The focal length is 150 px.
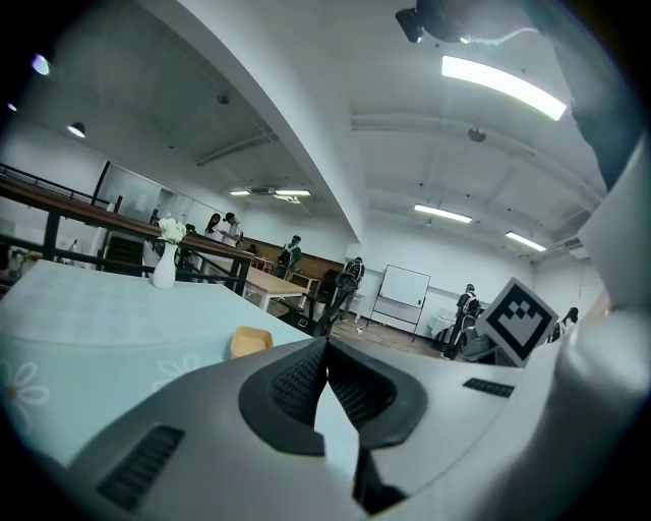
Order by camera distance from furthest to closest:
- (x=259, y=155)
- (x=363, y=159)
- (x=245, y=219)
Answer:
1. (x=245, y=219)
2. (x=259, y=155)
3. (x=363, y=159)

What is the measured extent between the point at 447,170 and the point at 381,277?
302.9cm

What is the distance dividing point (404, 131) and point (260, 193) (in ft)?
14.217

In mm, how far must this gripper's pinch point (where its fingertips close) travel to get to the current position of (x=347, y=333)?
3132

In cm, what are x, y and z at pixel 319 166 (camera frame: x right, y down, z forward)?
(-4.1, -115.0, 166.7)

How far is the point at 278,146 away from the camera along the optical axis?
297.8cm

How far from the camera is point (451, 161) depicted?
77.33 inches

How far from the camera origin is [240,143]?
3046mm

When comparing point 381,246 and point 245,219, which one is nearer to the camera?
point 381,246

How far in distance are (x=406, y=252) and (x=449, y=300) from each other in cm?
177.9

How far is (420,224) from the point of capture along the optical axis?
13.171 feet

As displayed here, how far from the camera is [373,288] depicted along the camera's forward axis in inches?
166.89

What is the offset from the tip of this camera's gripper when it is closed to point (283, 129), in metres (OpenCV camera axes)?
(-0.374, -1.271, 1.022)

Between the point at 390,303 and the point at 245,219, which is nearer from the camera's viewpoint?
the point at 390,303

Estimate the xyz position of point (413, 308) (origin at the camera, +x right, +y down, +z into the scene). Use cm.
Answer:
(242.3, 124.3, 373.0)

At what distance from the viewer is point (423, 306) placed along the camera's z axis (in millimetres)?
3650

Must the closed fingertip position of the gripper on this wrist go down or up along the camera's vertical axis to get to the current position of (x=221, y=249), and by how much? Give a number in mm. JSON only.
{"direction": "up", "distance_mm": 145}

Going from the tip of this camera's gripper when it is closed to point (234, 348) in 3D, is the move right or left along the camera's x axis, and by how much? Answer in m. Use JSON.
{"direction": "left", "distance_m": 0.247}

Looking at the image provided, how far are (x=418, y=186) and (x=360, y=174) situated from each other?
1.399 m

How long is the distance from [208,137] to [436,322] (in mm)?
7592

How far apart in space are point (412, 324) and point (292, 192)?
4890 millimetres

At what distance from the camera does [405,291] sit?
3830mm

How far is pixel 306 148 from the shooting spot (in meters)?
1.365

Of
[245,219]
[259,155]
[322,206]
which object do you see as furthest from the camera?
[245,219]

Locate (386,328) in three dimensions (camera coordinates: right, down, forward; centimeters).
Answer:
(171.9, 180.1, 389.3)

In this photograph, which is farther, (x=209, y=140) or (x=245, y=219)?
(x=245, y=219)

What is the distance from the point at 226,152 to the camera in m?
3.436
